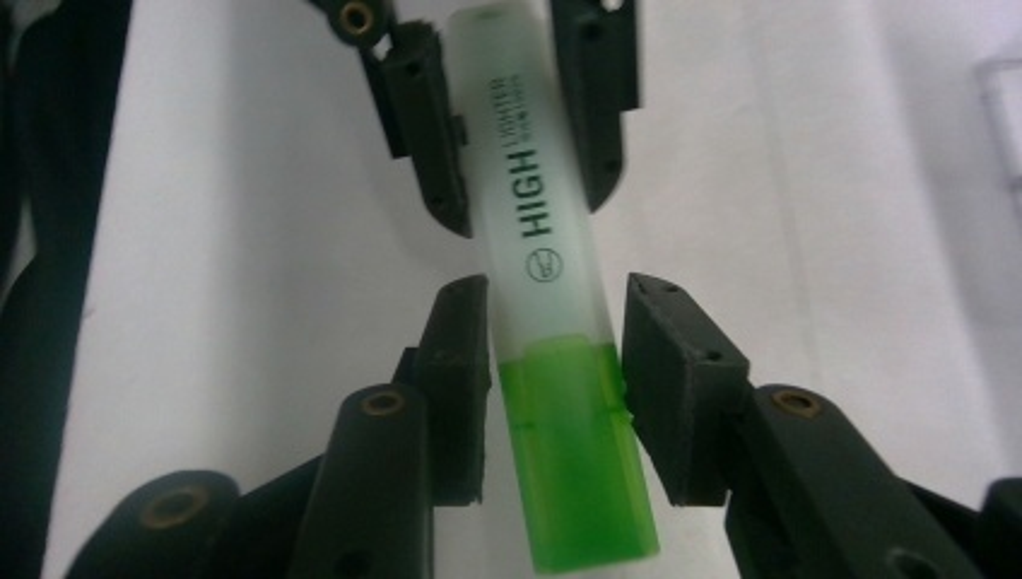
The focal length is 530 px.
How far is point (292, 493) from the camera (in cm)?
6.4
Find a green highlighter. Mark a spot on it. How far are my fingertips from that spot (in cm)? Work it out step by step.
Where the fingertips would meet: at (551, 319), depth ≈ 11.2 cm
Green highlighter: at (570, 418), depth ≈ 8.1 cm
Ahead = object depth - fingertip depth = 8.1 - 11.2 = -3.1 cm
Right of the fingertips ≈ 0.0 cm
Down from the fingertips ≈ 1.3 cm
Distance = sqrt(ahead^2 + right^2 + down^2) = sqrt((-3.1)^2 + 0.0^2 + 1.3^2) = 3.4 cm
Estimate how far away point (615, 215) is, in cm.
14.9
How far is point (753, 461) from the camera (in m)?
0.064
